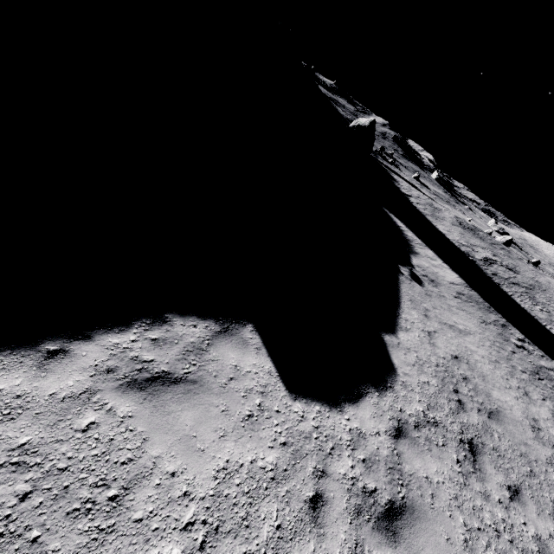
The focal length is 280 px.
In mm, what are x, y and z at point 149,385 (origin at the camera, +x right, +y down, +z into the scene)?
(-1851, 1575, 4016)

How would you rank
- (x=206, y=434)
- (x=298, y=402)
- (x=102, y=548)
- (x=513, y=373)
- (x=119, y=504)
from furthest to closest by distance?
(x=513, y=373), (x=298, y=402), (x=206, y=434), (x=119, y=504), (x=102, y=548)

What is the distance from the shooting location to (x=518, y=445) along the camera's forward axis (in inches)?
291

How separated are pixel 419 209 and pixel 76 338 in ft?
89.2

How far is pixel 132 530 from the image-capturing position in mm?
2838

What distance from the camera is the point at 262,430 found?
170 inches

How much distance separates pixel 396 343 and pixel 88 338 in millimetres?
7740

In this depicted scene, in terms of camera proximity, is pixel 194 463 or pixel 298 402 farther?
pixel 298 402

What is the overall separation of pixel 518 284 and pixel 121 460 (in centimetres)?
2628

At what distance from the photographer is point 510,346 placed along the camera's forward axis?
497 inches

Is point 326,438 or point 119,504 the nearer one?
point 119,504

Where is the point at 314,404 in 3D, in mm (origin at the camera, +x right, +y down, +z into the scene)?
(704, 2388, 5180)

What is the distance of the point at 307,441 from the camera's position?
4539 mm

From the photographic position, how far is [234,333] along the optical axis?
558 centimetres

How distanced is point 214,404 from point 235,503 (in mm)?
1263

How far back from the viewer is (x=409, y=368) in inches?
302

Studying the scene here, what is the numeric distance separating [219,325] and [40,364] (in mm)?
2748

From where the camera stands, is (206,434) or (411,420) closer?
(206,434)

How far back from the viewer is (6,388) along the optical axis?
3229 millimetres

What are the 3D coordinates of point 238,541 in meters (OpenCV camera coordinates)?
(-0.44, 3.02, 3.16)

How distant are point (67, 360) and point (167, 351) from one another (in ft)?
4.34

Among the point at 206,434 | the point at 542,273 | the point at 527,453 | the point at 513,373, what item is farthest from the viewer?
the point at 542,273

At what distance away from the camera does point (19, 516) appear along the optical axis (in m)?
2.56
